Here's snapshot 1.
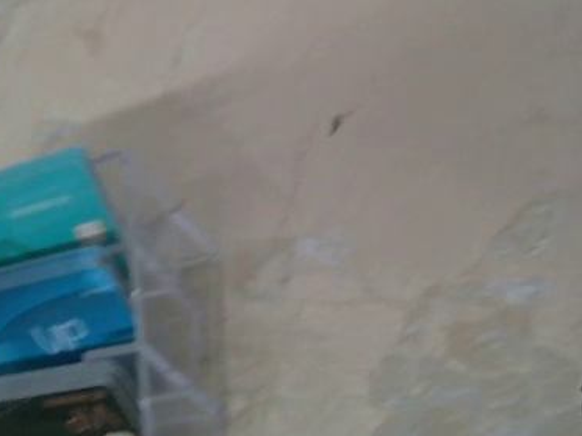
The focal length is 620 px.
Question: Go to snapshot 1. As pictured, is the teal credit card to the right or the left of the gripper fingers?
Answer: left

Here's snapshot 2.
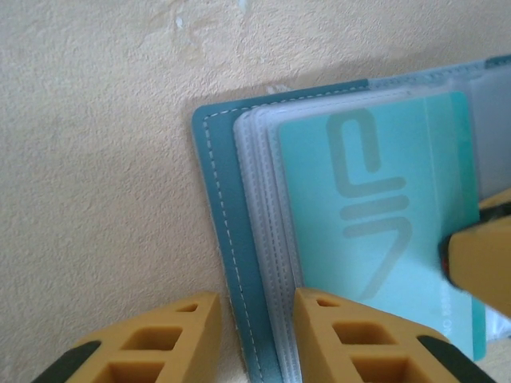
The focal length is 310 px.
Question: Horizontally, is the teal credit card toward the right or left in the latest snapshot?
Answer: right

